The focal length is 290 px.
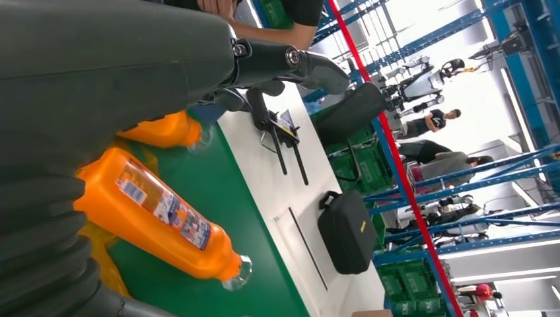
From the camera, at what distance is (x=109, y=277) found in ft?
1.115
